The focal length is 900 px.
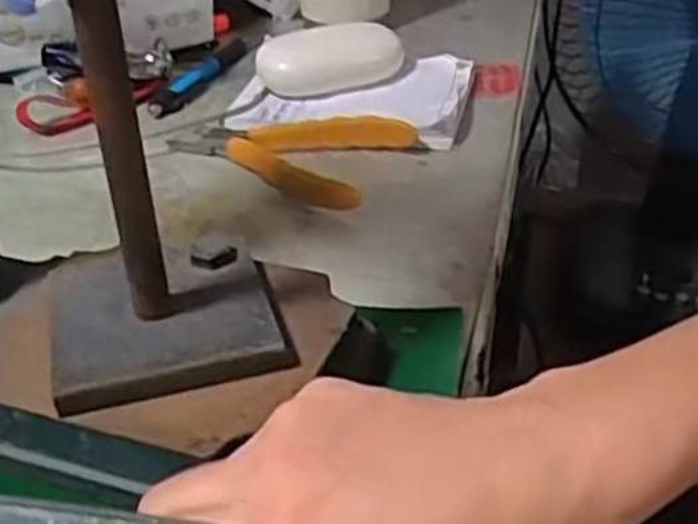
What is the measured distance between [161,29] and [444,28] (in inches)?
8.42

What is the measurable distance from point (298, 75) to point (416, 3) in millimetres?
208

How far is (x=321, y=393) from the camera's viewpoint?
27.1cm

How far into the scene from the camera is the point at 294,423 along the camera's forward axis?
260mm

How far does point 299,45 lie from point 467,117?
0.385 feet

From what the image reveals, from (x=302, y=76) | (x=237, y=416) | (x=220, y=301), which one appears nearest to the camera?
(x=237, y=416)

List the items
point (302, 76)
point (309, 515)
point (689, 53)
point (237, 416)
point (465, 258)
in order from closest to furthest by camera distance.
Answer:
point (309, 515)
point (237, 416)
point (465, 258)
point (302, 76)
point (689, 53)

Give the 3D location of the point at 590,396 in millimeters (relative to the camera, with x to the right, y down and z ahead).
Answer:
(70, 39, 264)

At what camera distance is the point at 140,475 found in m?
0.304

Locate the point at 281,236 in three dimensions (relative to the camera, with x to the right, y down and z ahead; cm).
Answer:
(-3.4, -1.3, 45.4)

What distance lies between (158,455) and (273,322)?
0.063 m

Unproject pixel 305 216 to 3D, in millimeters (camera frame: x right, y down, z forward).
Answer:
(-23, -24, 470)

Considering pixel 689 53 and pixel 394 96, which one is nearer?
pixel 394 96

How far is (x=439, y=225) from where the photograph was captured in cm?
45.5

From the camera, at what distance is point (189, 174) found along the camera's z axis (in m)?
0.506

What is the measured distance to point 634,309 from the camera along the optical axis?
2.833 feet

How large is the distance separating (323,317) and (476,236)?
5.28 inches

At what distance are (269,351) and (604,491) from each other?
0.402 feet

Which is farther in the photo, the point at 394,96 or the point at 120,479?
the point at 394,96

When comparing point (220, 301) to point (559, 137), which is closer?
point (220, 301)

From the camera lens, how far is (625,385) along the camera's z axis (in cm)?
26.8

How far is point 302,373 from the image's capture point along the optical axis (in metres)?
0.320

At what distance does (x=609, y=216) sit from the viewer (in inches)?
40.60
